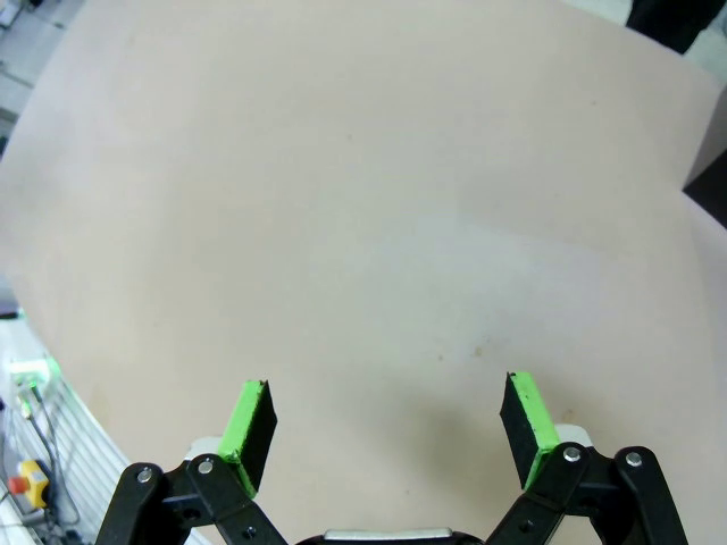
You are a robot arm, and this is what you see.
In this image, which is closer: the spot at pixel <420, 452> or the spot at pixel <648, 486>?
The spot at pixel <648, 486>.

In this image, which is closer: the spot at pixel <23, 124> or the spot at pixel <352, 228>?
The spot at pixel <352, 228>.

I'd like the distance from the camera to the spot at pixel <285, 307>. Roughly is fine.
33 centimeters.

